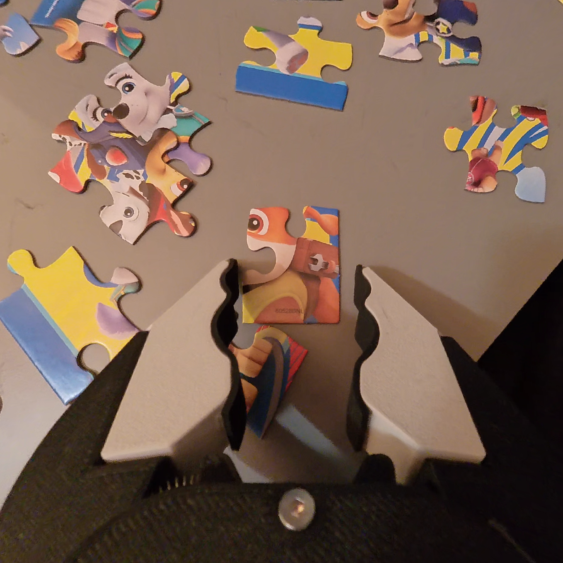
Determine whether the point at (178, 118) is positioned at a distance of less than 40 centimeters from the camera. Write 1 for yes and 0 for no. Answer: 1
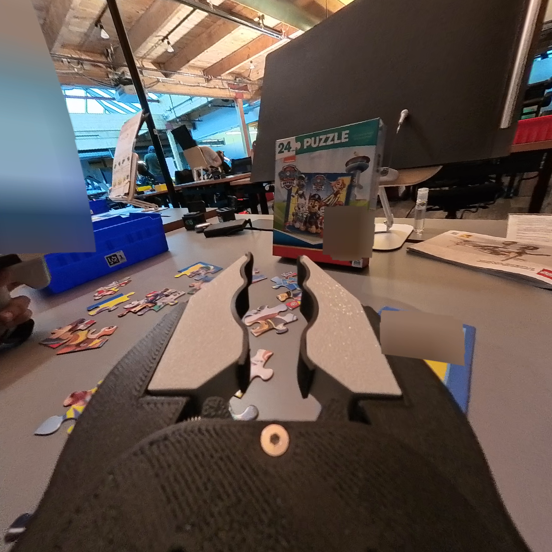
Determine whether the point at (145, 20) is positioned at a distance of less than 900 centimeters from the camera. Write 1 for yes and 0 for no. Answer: 1
